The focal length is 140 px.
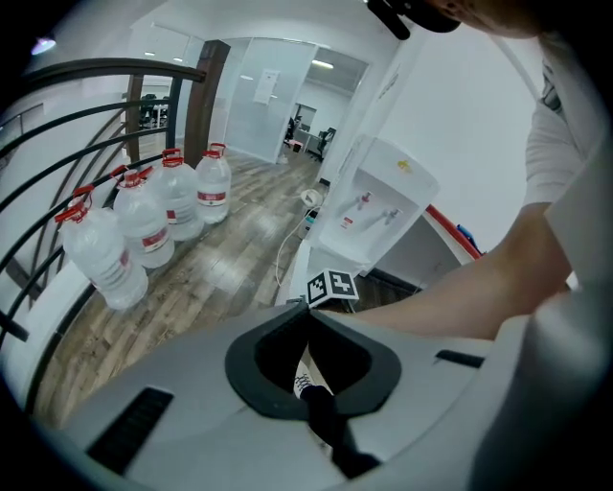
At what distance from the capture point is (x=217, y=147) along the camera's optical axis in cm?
78.0

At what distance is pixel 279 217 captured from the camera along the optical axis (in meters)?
1.375

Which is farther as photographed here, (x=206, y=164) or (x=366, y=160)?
(x=206, y=164)

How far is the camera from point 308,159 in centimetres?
435.5

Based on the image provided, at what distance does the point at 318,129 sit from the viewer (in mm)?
4348

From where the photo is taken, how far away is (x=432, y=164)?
0.621m

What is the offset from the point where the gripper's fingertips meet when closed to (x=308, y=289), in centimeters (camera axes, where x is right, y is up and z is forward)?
(-0.5, -4.1, 18.2)

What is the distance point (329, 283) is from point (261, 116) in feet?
10.768

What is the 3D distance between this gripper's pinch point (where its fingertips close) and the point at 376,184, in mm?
420

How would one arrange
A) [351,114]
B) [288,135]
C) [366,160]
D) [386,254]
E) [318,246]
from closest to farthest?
[366,160] < [318,246] < [386,254] < [351,114] < [288,135]

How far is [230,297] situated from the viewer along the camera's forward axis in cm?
68.4

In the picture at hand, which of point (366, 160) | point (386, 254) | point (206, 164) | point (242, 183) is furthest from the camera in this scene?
point (242, 183)

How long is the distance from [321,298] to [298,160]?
13.910 ft

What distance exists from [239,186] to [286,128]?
1.745m

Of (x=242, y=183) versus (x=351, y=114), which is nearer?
(x=242, y=183)

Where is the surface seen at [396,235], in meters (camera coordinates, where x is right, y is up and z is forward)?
(0.324, 0.031, 0.481)

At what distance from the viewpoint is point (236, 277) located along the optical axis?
2.545 ft

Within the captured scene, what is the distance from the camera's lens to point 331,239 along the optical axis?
22.45 inches

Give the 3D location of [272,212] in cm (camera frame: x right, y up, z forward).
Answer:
(-34.3, 31.1, 139.4)

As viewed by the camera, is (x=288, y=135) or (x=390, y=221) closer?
(x=390, y=221)

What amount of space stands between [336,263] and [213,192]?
0.898m

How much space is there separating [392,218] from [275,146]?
292.1cm

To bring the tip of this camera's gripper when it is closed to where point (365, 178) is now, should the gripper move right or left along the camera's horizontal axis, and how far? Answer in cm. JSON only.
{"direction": "right", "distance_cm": 16.5}

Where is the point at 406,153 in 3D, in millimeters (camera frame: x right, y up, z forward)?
(274, 248, 316)

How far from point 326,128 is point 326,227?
5449 mm

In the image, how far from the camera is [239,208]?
125.2 cm

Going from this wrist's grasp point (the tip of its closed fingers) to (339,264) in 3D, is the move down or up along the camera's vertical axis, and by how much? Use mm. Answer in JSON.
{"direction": "down", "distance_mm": 35}
